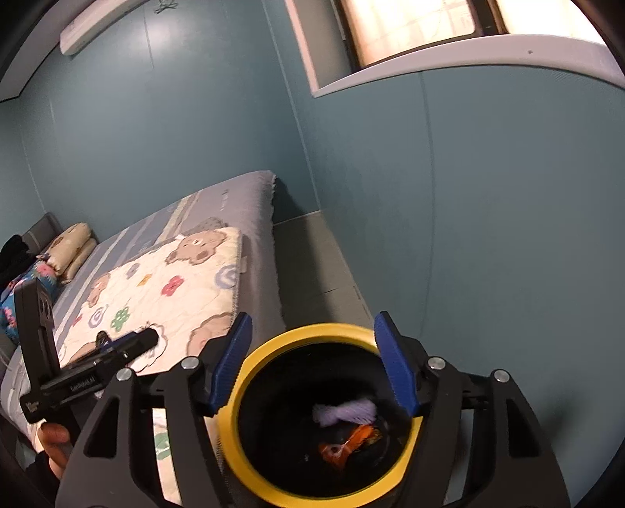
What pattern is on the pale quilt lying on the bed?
It has cartoon bear faces, flowers and swirls on a cream background.

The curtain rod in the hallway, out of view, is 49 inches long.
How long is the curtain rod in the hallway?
The curtain rod in the hallway is 49 inches long.

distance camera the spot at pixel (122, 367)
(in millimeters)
around 119 mm

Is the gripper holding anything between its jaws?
No, the jaws are open and nothing is held between them.

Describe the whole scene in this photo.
A gripper with blue-tipped jaws is in a room with plain blue walls and a window. A bed with striped bedding and a patterned quilt stands on the left, with some pillows and fabric items at its far end. Below the gripper is a round black container with a yellow rim and a couple of items inside.

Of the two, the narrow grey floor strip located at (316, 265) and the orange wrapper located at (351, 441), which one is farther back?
the narrow grey floor strip

